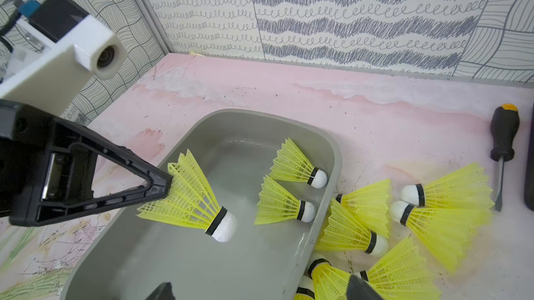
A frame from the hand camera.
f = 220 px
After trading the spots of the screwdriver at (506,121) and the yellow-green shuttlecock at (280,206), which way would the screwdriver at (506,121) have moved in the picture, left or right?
left
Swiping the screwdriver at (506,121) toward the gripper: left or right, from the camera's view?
left
